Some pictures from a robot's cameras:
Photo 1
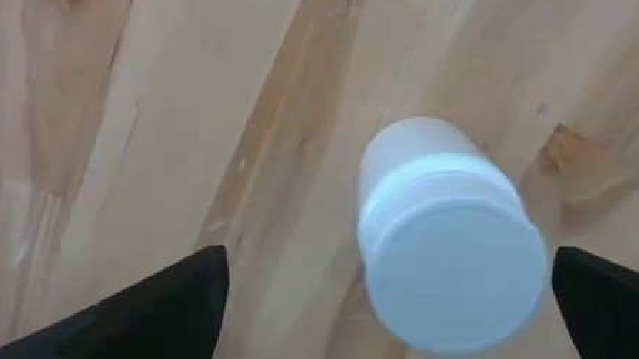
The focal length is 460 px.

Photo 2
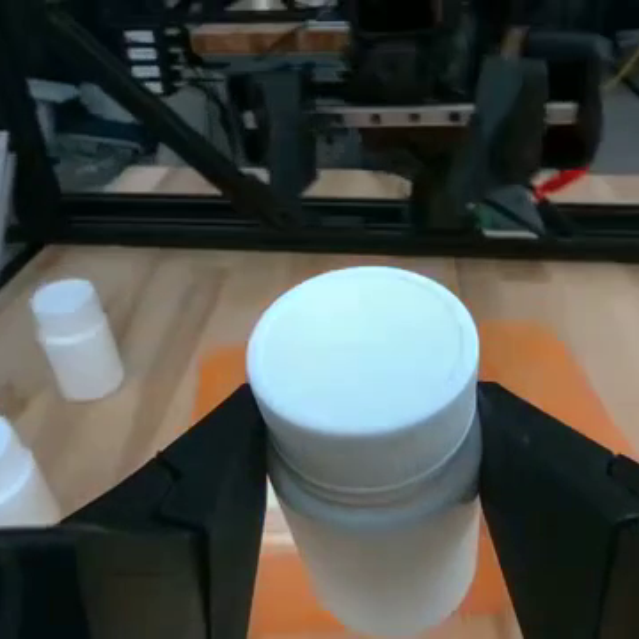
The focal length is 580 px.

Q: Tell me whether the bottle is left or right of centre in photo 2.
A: left
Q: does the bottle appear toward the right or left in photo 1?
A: right
